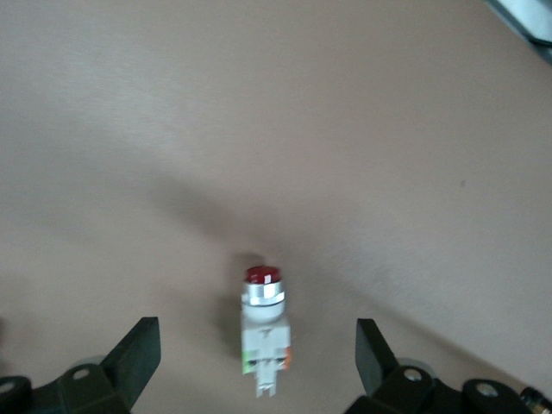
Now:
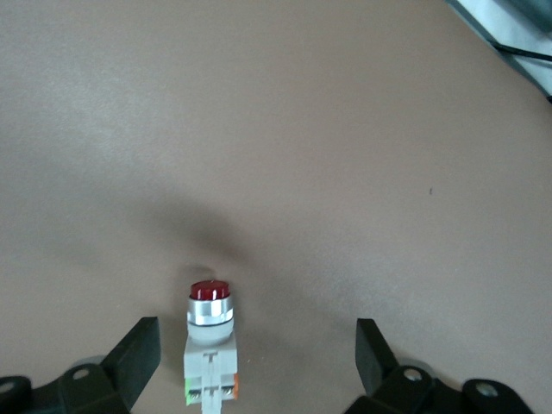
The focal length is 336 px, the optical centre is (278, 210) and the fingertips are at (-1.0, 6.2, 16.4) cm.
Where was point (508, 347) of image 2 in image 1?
[533, 328]
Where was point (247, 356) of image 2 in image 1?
[295, 332]
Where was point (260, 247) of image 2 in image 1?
[296, 235]
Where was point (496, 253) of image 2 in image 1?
[524, 241]
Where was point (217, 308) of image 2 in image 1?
[271, 290]
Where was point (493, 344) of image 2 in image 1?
[519, 326]
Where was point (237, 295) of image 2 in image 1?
[286, 279]
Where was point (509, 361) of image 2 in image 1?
[533, 342]
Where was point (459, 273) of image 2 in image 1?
[488, 260]
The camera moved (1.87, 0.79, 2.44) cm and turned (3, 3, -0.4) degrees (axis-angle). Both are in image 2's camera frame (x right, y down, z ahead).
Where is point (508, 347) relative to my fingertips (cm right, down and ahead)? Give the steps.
In image 1: (533, 328)
Lens distortion: small
Without the rotation = (533, 328) rotated by (-3, -3, 0.4) degrees = (510, 345)
Shift in x = 510 - 508 = 2 px, too small to triangulate
Depth ≈ 27.9 cm
Right of the camera ≈ 19.3 cm
Down from the camera ≈ 11.5 cm
From the fingertips = (right, down, depth) - fingertips = (19.3, 11.5, 27.9) - (-1.0, 6.2, 16.4) = (20.3, 5.3, 11.5) cm
Between the fingers? no
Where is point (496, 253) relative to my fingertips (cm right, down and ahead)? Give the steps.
In image 1: (524, 241)
Lens distortion: small
Without the rotation = (524, 241) rotated by (-3, -3, 0.4) degrees = (499, 259)
Shift in y = 259 - 253 = 6 px, too small to triangulate
Depth ≈ 26.9 cm
Right of the camera ≈ 17.7 cm
Down from the camera ≈ 3.4 cm
From the fingertips = (right, down, depth) - fingertips = (17.7, 3.4, 26.9) - (-1.0, 6.2, 16.4) = (18.7, -2.8, 10.5) cm
Between the fingers? no
